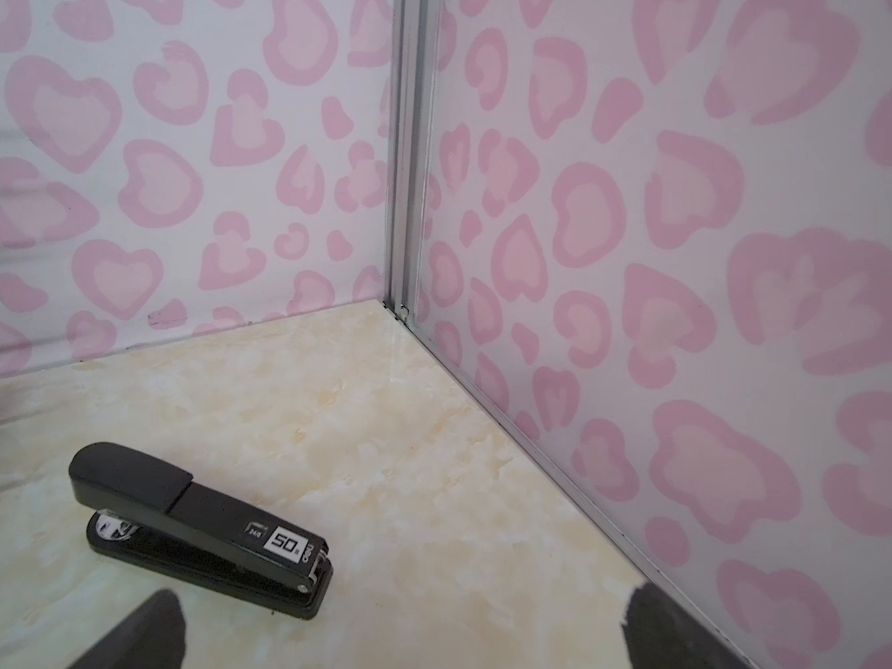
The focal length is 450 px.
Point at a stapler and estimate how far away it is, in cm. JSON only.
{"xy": [168, 524], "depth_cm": 23.8}
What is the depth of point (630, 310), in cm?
32.0
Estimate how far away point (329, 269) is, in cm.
52.7
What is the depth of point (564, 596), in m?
0.26
